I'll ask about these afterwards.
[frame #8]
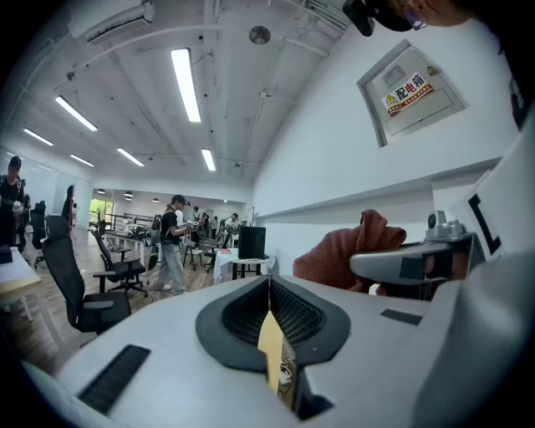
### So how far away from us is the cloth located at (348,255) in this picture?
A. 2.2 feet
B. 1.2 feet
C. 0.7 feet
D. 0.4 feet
D. 0.4 feet

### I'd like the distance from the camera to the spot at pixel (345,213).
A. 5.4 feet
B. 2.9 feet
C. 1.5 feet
B. 2.9 feet

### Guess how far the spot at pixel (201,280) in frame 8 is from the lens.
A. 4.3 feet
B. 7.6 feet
B. 7.6 feet

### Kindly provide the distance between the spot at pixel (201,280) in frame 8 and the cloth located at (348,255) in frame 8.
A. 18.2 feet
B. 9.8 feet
B. 9.8 feet

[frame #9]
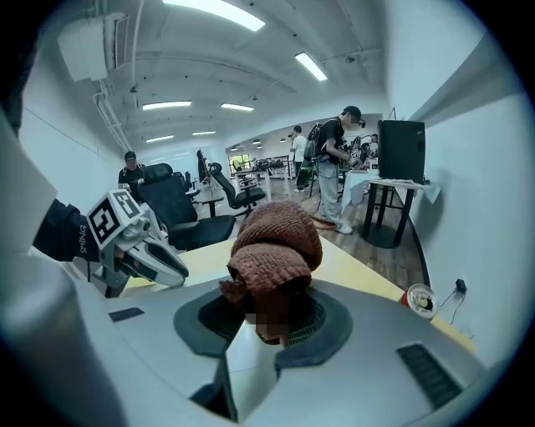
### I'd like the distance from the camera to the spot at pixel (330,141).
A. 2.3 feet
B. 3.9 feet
B. 3.9 feet

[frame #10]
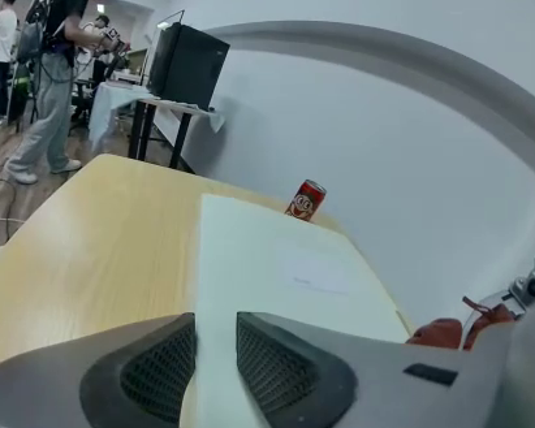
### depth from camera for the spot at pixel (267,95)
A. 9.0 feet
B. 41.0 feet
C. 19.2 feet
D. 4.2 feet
D. 4.2 feet

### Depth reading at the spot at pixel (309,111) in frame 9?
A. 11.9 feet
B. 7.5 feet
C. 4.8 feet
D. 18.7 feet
A. 11.9 feet

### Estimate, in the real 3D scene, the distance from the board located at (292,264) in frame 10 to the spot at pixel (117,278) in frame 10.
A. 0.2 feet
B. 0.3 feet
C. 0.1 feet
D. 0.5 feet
D. 0.5 feet

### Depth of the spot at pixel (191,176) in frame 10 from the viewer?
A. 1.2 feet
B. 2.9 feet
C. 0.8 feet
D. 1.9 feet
A. 1.2 feet

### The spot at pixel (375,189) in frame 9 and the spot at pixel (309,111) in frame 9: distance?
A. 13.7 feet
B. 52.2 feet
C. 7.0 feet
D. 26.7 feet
A. 13.7 feet

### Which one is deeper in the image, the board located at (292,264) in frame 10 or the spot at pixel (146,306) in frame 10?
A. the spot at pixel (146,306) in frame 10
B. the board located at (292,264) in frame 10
B. the board located at (292,264) in frame 10

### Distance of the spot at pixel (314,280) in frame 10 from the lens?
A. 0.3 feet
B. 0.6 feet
B. 0.6 feet

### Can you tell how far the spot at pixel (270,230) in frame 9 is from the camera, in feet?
0.2 feet

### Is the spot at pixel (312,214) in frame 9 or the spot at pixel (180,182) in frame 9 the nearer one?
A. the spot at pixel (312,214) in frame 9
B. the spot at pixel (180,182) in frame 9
B. the spot at pixel (180,182) in frame 9

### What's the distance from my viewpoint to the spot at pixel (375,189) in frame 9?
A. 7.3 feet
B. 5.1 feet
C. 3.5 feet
C. 3.5 feet

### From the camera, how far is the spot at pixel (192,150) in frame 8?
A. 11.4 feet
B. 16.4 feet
A. 11.4 feet

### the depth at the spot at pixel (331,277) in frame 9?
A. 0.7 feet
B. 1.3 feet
A. 0.7 feet

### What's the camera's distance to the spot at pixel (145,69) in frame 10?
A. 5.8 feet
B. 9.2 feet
B. 9.2 feet

